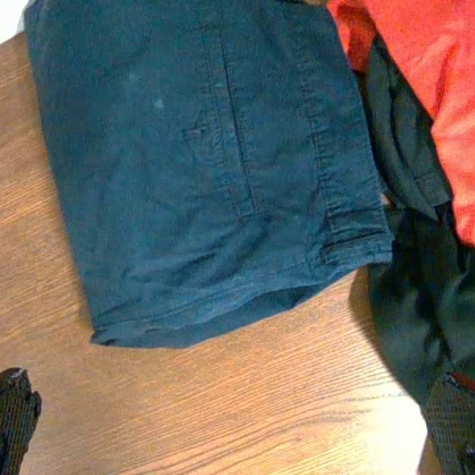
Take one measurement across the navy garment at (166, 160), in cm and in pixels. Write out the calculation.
Real size ≈ 23.7 cm
Edge pixels: (57, 185), (365, 116)
Apparent size = √((365 - 57)² + (185 - 116)²) = 316 px
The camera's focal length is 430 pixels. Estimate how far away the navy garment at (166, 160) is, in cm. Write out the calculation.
Distance from the camera = focal length · real size / apparent size = 430 · 23.7 / 316 = 32.2 cm
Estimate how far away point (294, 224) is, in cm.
31.7
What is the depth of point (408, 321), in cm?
32.4
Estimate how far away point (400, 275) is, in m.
0.331
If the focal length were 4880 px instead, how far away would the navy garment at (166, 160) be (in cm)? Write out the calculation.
Distance from the camera = focal length · real size / apparent size = 4880 · 23.7 / 316 = 366.0 cm
